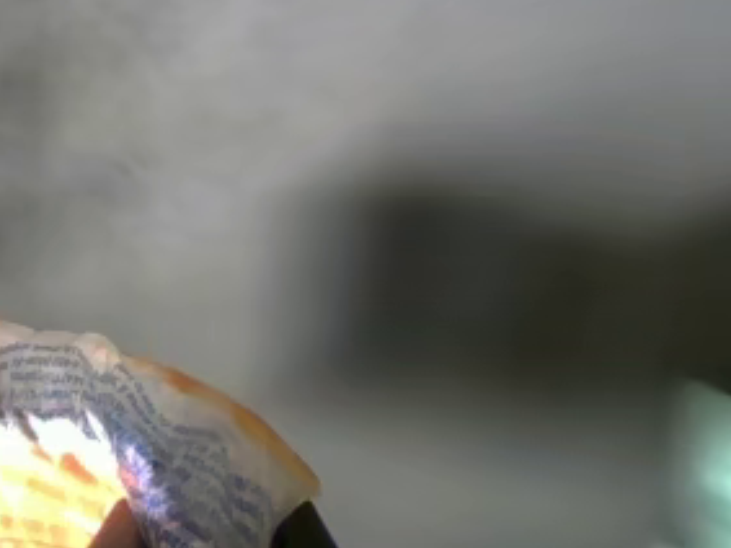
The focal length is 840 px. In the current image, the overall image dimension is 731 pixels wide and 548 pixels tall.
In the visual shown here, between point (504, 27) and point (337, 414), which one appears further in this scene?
point (337, 414)

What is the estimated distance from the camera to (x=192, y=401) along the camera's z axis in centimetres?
9.4

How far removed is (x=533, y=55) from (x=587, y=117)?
1.5 cm

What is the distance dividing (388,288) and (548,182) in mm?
38

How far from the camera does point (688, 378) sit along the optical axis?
0.575ft

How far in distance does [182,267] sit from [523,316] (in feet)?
0.239

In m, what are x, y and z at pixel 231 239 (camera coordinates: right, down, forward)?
(-0.030, -0.008, 0.182)

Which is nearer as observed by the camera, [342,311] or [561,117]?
[561,117]

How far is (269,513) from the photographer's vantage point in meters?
0.084

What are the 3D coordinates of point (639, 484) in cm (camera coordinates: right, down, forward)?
(5.4, 4.2, 18.5)

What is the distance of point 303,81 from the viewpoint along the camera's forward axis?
0.167 meters

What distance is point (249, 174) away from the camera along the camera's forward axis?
0.577 feet

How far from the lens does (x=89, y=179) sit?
0.183 metres

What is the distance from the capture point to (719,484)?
0.177m

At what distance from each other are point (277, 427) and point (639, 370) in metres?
0.077

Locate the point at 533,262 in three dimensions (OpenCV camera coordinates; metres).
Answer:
(0.031, -0.002, 0.172)

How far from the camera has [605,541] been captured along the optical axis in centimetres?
19.1

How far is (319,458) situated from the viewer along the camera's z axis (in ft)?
0.648

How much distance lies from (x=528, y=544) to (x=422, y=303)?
60 millimetres

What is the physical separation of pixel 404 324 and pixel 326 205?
3.0cm

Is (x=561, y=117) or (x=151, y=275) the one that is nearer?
(x=561, y=117)
